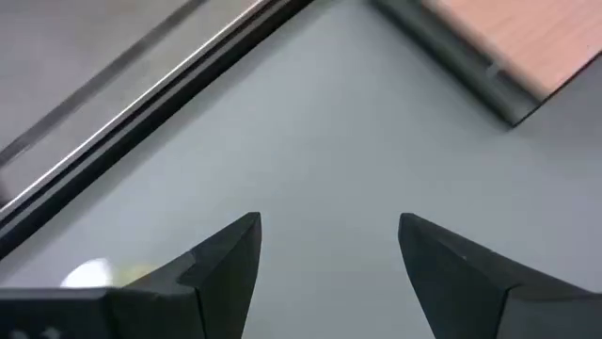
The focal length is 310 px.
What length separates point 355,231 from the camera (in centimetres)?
21.5

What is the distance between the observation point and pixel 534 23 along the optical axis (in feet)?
0.638

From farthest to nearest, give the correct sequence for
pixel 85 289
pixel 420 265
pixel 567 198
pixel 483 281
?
pixel 567 198, pixel 420 265, pixel 483 281, pixel 85 289

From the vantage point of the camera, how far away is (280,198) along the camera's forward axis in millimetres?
230

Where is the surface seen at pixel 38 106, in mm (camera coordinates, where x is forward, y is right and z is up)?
(1333, -1175, 289)

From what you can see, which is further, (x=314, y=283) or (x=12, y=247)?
(x=12, y=247)

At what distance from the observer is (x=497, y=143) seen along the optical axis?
220mm

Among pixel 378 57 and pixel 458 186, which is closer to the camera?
pixel 458 186

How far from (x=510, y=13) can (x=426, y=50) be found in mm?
62

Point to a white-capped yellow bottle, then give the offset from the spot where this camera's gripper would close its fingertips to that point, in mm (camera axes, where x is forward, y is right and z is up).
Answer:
[95, 276], offset (64, -130, -41)

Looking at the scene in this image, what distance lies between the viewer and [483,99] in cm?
22.6

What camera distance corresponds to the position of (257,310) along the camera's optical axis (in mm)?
208

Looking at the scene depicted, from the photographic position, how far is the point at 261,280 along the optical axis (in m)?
0.214

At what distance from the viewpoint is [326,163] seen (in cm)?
23.3

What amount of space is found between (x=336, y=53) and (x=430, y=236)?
0.214 meters

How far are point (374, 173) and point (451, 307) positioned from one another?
0.154 meters

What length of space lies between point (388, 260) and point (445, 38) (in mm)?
158

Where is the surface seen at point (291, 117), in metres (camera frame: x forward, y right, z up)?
(0.249, -0.010, 0.045)
